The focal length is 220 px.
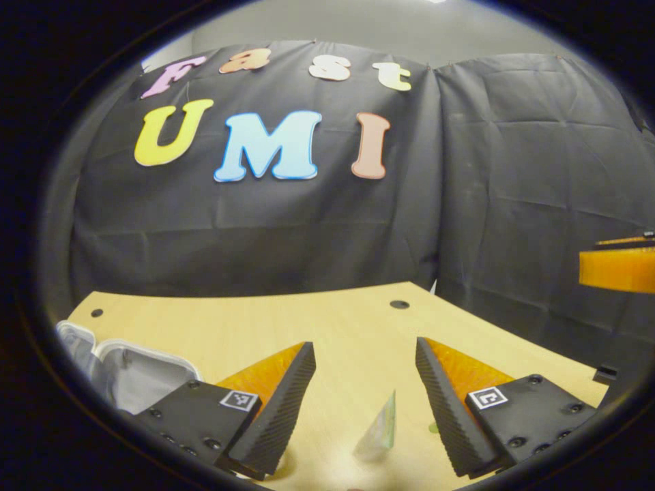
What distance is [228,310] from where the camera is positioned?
47.3 cm

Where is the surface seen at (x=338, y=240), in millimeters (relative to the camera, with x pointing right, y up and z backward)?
(41, 23, -860)

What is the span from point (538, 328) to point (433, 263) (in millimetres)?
593

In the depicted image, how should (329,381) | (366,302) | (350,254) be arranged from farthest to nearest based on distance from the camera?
(350,254)
(366,302)
(329,381)

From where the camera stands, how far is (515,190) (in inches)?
23.41

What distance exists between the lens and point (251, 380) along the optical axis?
3.30 inches

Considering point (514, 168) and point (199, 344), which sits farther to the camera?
point (514, 168)

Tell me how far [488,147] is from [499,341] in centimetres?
89.8

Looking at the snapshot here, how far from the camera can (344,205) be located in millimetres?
853

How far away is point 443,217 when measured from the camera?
3.024 ft

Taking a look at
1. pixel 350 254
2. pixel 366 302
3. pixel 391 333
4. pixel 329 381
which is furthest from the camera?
pixel 350 254

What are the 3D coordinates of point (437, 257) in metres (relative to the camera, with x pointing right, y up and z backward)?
(0.516, -0.064, -0.932)

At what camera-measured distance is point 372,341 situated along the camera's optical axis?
37.1 centimetres

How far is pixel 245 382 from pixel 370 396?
0.776 ft

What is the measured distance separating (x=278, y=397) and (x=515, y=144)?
3.501ft

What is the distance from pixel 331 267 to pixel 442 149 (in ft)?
2.779

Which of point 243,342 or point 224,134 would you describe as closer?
point 243,342

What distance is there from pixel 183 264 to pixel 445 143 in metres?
1.326

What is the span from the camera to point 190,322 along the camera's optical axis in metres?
0.392

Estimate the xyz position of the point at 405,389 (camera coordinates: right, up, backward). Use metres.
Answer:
(0.101, -0.237, -0.234)

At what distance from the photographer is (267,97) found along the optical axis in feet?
2.308

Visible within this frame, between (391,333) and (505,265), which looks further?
(505,265)

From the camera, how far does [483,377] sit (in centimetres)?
6.5
